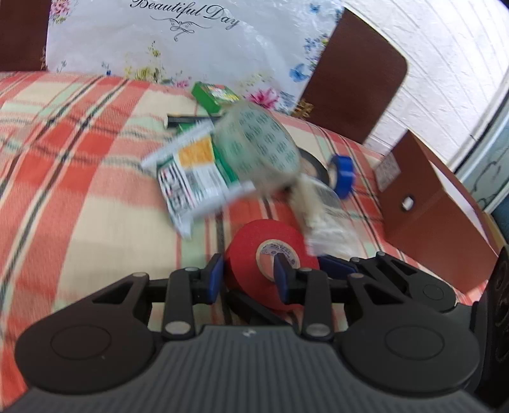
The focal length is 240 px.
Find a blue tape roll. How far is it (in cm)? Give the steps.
Location: (343, 165)
Edge pixels: (340, 155), (344, 198)
Apparent span = sqrt((344 - 340)**2 + (198 - 155)**2) = 43 px
Real span ~ 4.7 cm
Distance from the camera = focal length * real span / apparent span = 240 * 4.7 / 43 = 26.2 cm
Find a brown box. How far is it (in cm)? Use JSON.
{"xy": [433, 220], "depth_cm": 21.2}
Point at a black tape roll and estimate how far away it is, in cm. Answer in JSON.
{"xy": [311, 166], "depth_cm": 27.2}
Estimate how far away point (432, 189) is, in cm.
21.0
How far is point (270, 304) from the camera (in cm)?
13.1
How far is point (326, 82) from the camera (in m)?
0.366
